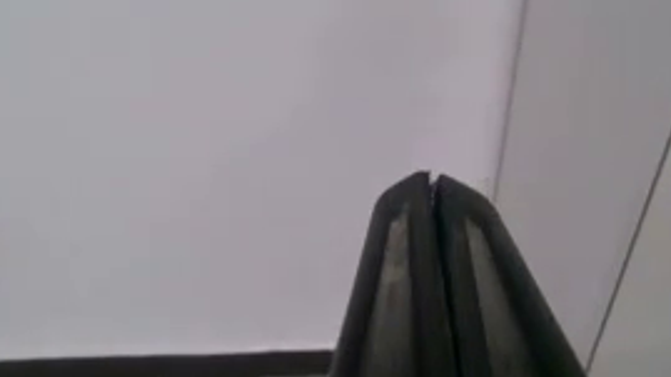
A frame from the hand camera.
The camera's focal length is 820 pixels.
depth reading for point (430, 81) - 0.661 m
depth reading for point (143, 131) - 0.686 m
depth reading for point (198, 66) - 0.645 m
